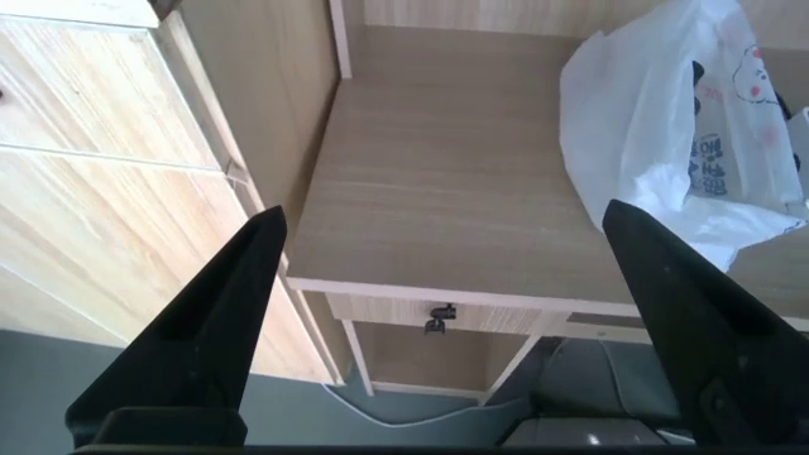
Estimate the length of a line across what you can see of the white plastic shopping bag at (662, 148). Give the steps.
True size ≈ 22.7 cm
Edges: (572, 181), (778, 106)
Size in pixels = √((778 − 572)² + (181 − 106)²) = 219 px
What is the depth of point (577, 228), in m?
0.453
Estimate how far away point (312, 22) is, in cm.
47.4
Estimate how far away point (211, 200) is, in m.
0.385
